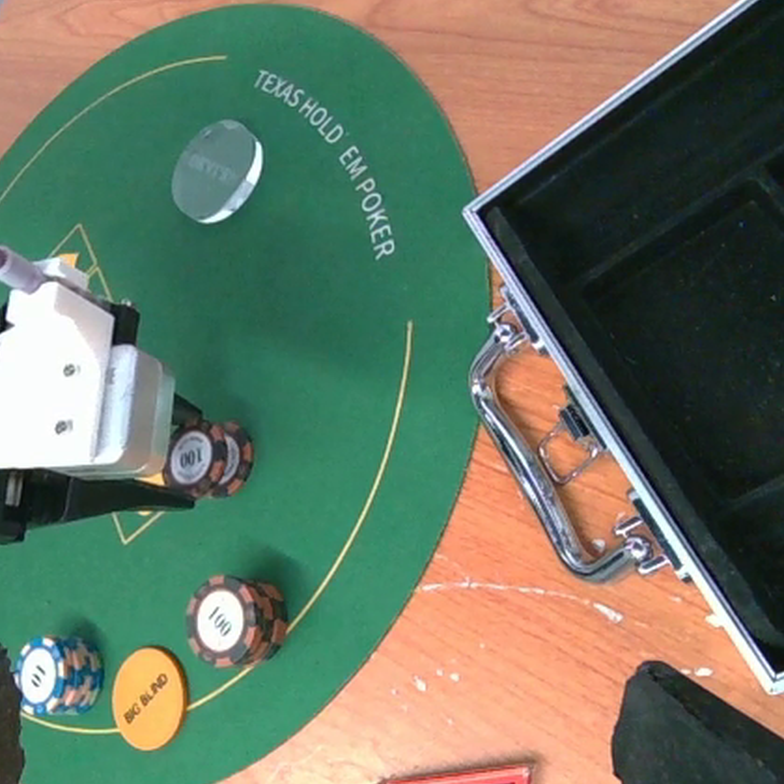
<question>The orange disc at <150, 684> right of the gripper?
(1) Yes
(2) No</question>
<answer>2</answer>
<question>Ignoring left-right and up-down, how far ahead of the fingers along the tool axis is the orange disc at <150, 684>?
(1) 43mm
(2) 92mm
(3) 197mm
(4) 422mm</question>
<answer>3</answer>
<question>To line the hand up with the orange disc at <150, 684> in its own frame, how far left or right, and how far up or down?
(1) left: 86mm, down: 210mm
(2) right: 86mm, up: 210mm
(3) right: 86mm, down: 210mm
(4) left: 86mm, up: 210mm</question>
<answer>1</answer>
